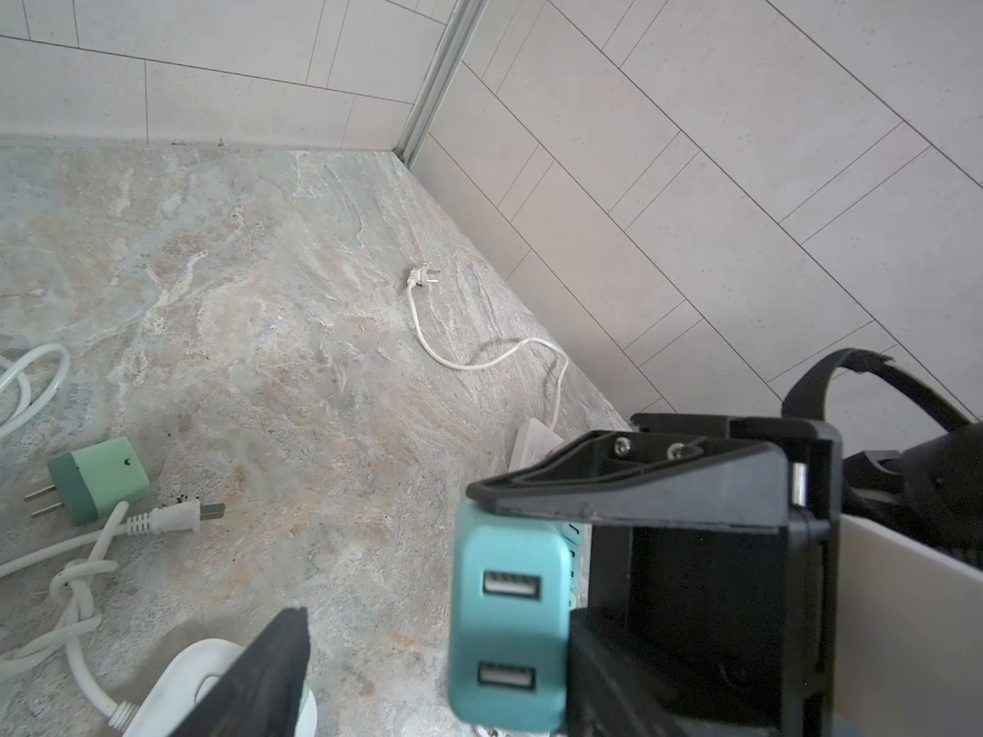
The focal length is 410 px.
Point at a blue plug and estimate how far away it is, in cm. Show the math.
Location: (505, 613)
Edges: (451, 614), (569, 620)
Size in pixels = √((569 - 451)² + (620 - 614)²) = 118 px
Actual size ≈ 2.6 cm
Depth = focal length × actual size / size in pixels = 410 × 2.6 / 118 = 9.0 cm
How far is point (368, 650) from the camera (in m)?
0.322
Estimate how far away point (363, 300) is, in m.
0.527
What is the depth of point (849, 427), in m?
0.573
